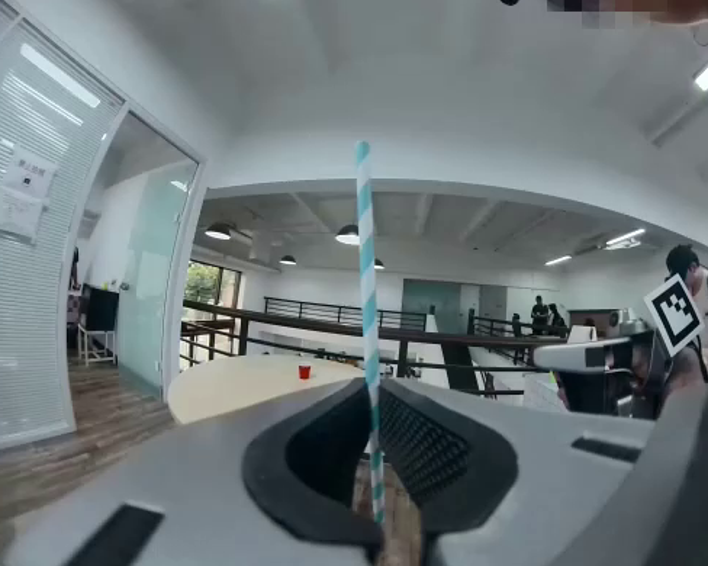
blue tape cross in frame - N
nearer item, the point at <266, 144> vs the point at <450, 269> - the point at <266, 144>
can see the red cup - Y
